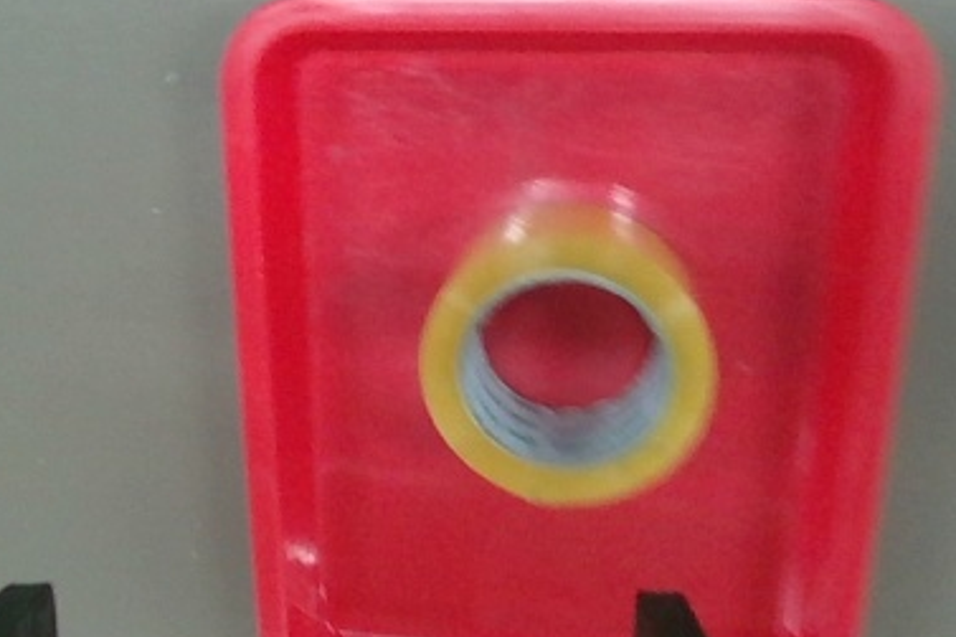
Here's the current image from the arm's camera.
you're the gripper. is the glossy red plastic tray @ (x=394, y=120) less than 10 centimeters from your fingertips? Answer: No
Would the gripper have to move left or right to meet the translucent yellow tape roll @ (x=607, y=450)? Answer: Right
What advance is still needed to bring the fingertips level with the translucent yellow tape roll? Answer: 22.3 centimeters
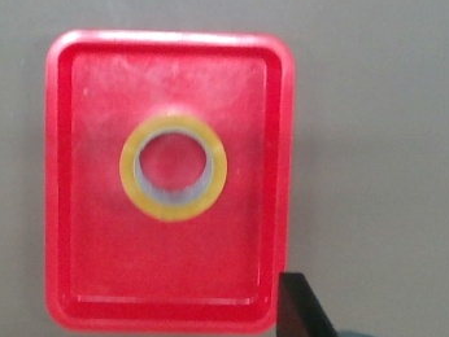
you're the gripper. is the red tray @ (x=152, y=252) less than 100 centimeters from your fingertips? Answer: Yes
